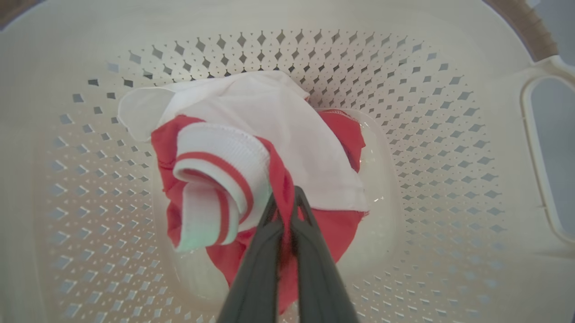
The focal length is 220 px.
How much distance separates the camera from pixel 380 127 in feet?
0.672

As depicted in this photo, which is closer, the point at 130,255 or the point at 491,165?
the point at 491,165

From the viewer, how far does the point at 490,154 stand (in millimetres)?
132

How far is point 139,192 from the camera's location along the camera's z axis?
21.5 centimetres

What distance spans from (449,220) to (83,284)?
28.0cm

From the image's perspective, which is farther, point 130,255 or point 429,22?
point 130,255

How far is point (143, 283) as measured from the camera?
199 mm

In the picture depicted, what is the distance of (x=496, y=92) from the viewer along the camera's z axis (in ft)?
0.408

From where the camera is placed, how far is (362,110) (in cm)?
21.3

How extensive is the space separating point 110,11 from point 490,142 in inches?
9.27

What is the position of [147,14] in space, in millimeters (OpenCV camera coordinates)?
(-84, -96, 124)

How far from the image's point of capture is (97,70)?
14.8cm

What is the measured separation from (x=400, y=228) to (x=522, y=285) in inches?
3.35

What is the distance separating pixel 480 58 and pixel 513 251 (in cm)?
11.6

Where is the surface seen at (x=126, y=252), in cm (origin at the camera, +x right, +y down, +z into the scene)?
(-15.2, 7.3, 20.2)

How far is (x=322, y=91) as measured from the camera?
0.222m

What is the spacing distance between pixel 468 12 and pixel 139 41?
201 mm

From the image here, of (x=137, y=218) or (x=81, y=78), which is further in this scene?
(x=137, y=218)

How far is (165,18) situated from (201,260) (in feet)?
0.674

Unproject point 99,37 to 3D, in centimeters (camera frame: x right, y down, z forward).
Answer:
(-11.6, -8.5, 12.7)

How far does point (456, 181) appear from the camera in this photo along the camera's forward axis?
15.3cm
